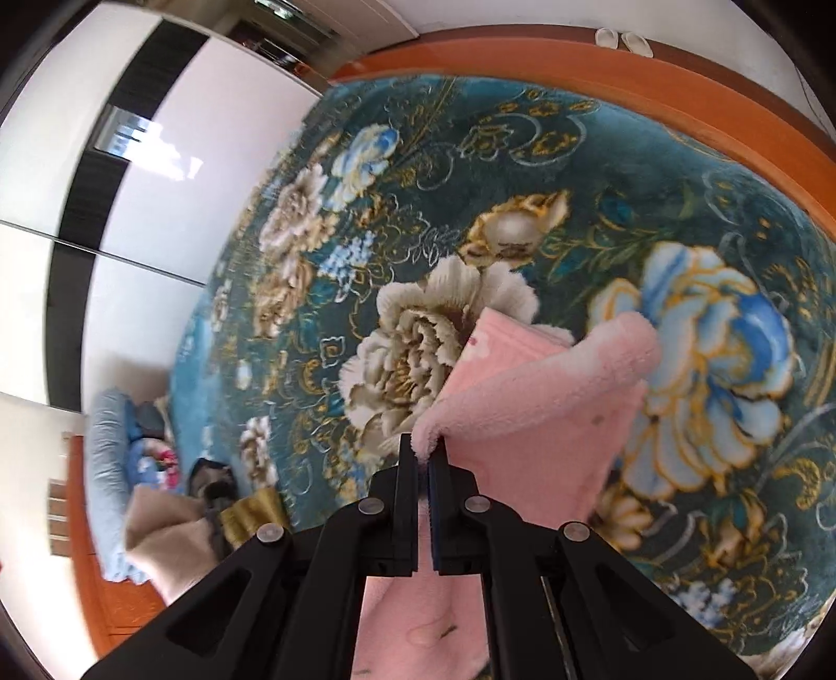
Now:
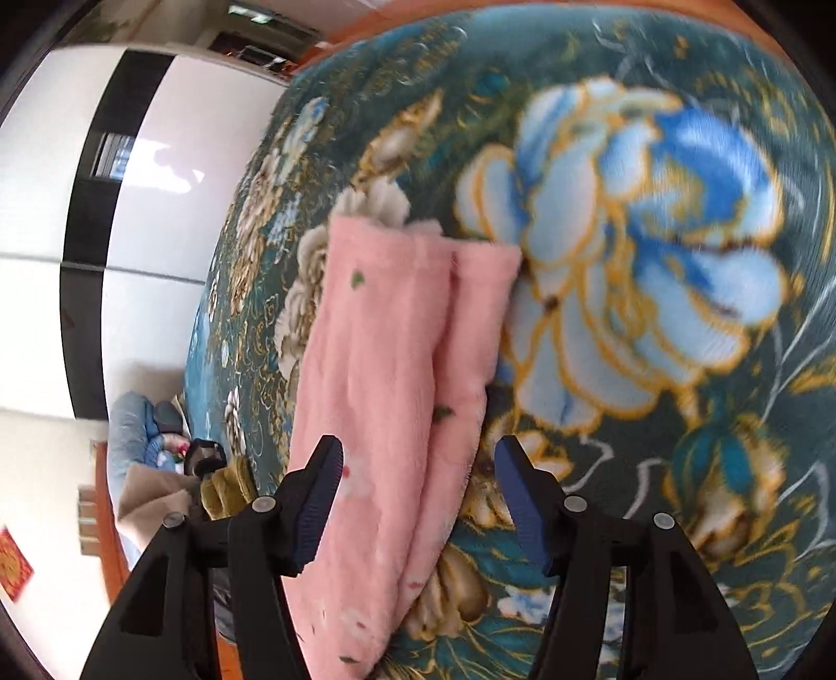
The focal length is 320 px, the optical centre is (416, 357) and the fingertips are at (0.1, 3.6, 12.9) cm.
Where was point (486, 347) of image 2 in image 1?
[617, 446]
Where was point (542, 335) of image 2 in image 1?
[646, 439]
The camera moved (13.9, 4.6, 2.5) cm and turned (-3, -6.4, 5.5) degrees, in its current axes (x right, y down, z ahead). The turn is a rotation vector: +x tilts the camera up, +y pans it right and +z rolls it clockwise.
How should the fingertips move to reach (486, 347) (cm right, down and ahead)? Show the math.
Match in image 1: (617, 446)
Lens distortion: too large to triangulate
Depth: about 16.4 cm
Right of the camera = (x - centre x) * depth / focal length = (486 - 416) * 16.4 / 320 = 3.6 cm
Down from the camera = (y - centre y) * depth / focal length = (347 - 357) * 16.4 / 320 = -0.5 cm
From the fingertips = (right, down, depth) - fingertips = (3.6, -0.5, 16.4) - (0.1, 3.6, 12.9) = (3.5, -4.1, 3.5) cm
Between the fingers? no
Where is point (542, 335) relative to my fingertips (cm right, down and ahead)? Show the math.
Match in image 1: (646, 439)
Lens distortion: too large to triangulate
Depth: about 15.0 cm
Right of the camera: about 6.2 cm
Down from the camera: about -1.1 cm
From the fingertips = (right, down, depth) - fingertips = (6.2, -1.1, 15.0) - (0.1, 3.6, 12.9) = (6.1, -4.7, 2.1) cm
Between the fingers? no
